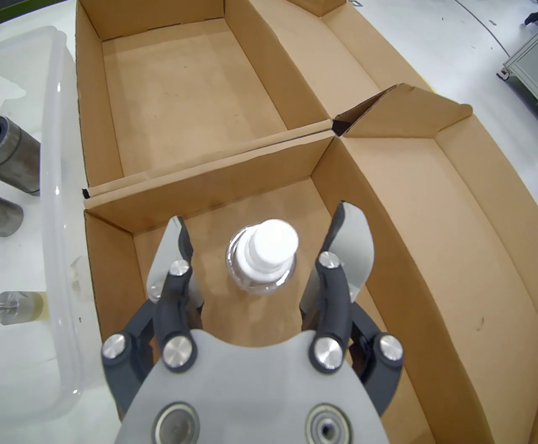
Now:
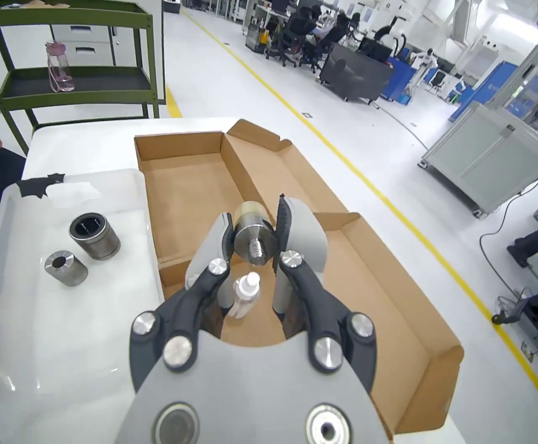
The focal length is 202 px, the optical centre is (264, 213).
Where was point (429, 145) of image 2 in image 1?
[512, 50]
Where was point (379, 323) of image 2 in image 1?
[504, 300]
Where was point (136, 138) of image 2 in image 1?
[82, 1]
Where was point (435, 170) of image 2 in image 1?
[518, 84]
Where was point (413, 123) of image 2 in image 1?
[493, 21]
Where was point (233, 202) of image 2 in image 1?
[245, 91]
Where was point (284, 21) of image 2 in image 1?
out of view
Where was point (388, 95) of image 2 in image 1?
out of view
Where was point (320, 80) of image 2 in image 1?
out of view
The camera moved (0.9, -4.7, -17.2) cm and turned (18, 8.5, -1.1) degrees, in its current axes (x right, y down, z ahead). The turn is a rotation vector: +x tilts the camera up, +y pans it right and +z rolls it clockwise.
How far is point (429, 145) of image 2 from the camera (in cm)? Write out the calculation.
Same point in image 1: (512, 50)
Lens distortion: too large to triangulate
Estimated depth ≈ 262.6 cm
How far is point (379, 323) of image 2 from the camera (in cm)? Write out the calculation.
Same point in image 1: (504, 300)
Lens distortion: too large to triangulate
Estimated depth ≈ 34.7 cm
